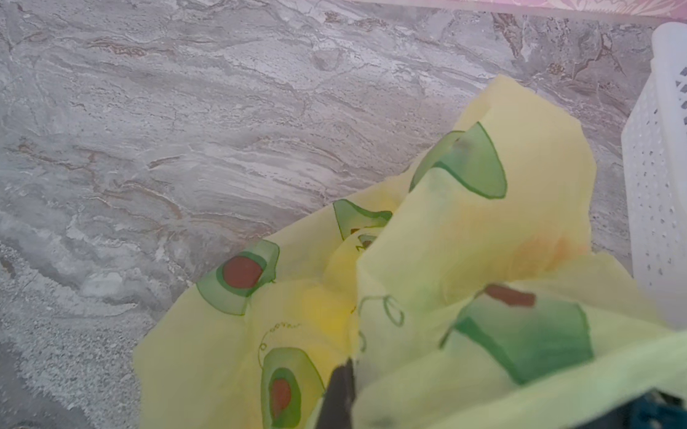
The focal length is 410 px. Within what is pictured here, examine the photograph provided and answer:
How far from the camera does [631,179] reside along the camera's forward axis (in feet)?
1.211

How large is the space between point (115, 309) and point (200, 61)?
214 mm

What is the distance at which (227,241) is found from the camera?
31.1 centimetres

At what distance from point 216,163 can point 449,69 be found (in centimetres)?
25.6

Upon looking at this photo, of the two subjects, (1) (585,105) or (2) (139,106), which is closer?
(2) (139,106)

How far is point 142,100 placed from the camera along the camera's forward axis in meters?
0.353

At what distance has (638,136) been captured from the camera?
14.29 inches

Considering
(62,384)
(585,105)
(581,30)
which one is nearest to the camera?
(62,384)

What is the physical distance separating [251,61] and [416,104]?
0.165 m

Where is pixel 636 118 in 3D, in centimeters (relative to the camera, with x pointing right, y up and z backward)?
(27.9, 8.6, -37.7)

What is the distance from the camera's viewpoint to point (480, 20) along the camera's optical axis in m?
0.468

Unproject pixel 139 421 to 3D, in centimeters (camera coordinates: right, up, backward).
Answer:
(-11.6, -10.7, -25.9)

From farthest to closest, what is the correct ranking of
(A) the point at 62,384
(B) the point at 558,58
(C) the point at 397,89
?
(B) the point at 558,58, (C) the point at 397,89, (A) the point at 62,384

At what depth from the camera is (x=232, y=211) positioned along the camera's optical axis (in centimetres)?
32.2

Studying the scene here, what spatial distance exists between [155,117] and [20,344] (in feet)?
0.565

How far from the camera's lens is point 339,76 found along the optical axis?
15.63 inches

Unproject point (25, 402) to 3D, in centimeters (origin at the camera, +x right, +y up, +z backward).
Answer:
(-17.8, -9.6, -25.6)

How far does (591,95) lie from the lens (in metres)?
0.436

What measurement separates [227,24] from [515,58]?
1.043 ft

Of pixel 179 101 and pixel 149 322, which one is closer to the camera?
pixel 149 322

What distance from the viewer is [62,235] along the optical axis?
0.296m

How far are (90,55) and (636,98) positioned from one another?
22.32 inches

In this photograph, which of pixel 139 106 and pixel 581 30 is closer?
pixel 139 106
